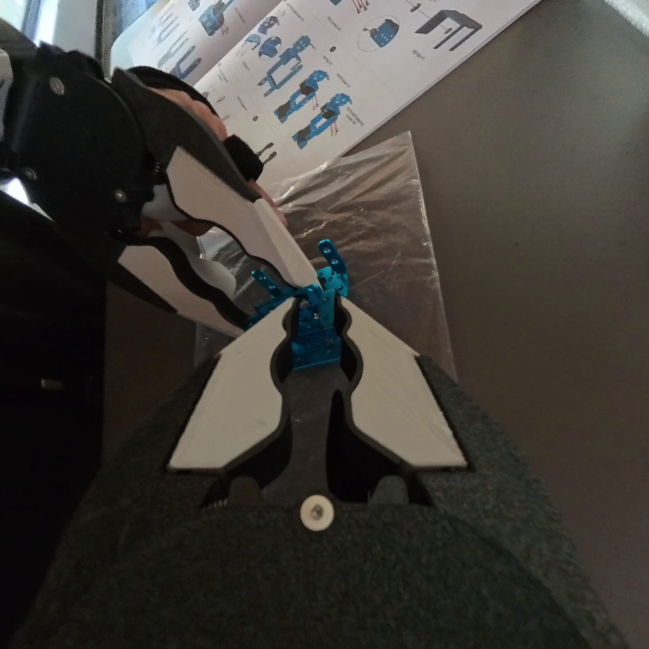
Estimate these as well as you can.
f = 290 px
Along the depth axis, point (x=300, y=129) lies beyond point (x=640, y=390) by 116 millimeters.
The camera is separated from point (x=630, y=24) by 165 millimeters.
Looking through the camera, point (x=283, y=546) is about 46 millimeters away.
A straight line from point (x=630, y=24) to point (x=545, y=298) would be 166 millimeters long.
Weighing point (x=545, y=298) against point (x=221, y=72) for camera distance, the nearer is point (x=545, y=298).
